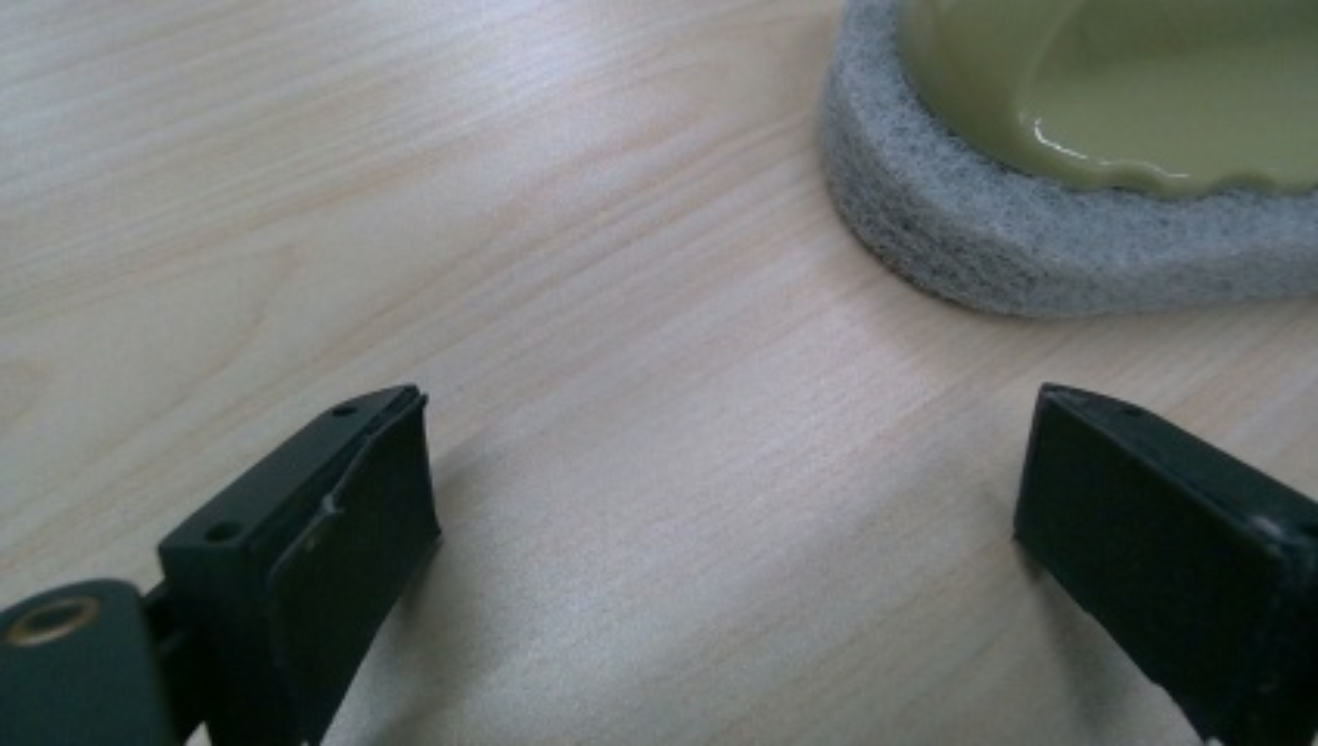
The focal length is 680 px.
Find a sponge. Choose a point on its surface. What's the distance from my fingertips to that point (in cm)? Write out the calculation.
Where the fingertips would meet: pixel (716, 418), depth ≈ 11.4 cm
Sponge: pixel (1014, 244), depth ≈ 10.0 cm
Ahead = object depth - fingertip depth = 10.0 - 11.4 = -1.4 cm
Right of the fingertips ≈ 4.3 cm
Down from the fingertips ≈ -2.7 cm
Straight-line distance = √(ahead² + right² + down²) = √((-1.4)² + 4.3² + (-2.7)²) = 5.3 cm
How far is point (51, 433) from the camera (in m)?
0.108
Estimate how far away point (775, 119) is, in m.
0.140
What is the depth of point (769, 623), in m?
0.096
